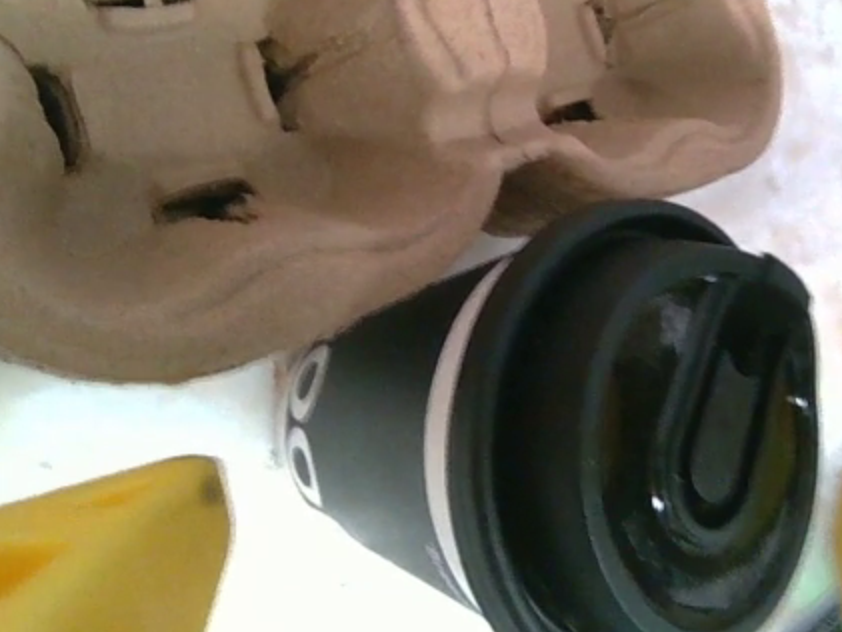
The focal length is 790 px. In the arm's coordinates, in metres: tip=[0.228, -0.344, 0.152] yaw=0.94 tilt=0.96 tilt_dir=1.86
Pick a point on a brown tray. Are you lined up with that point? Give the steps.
Brown tray: pixel (303, 27)
Where the gripper would land if lowered straight down: (164, 452)
Offset right in the image ~ -0.001 m
Offset up in the image ~ 0.092 m
Image right, in the arm's axes = (cos(yaw), sin(yaw)) = (cos(0.94), sin(0.94)) = (0.590, 0.808)
Image up, in the arm's axes = (-sin(yaw), cos(yaw)) = (-0.808, 0.590)
Move = offset right * image right + offset up * image up = -0.001 * (0.590, 0.808) + 0.092 * (-0.808, 0.590) = (-0.075, 0.053) m
New position = tip + move = (0.228, -0.344) + (-0.075, 0.053) = (0.153, -0.291) m
Length of the move = sqrt((-0.075)**2 + 0.053**2) = 0.092 m
Lined up (within 0.02 m)? 0.092 >= 0.02, so no
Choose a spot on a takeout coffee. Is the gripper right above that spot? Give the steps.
Takeout coffee: pixel (581, 469)
Where the gripper would land if lowered straight down: (164, 452)
Offset right in the image ~ 0.022 m
Offset up in the image ~ 0.002 m
Image right, in the arm's axes = (cos(yaw), sin(yaw)) = (cos(0.94), sin(0.94)) = (0.590, 0.808)
Image up, in the arm's axes = (-sin(yaw), cos(yaw)) = (-0.808, 0.590)
Move = offset right * image right + offset up * image up = 0.022 * (0.590, 0.808) + 0.002 * (-0.808, 0.590) = (0.011, 0.019) m
New position = tip + move = (0.228, -0.344) + (0.011, 0.019) = (0.239, -0.325) m
Length of the move = sqrt(0.011**2 + 0.019**2) = 0.022 m
Lined up (within 0.02 m)? 0.022 >= 0.02, so no
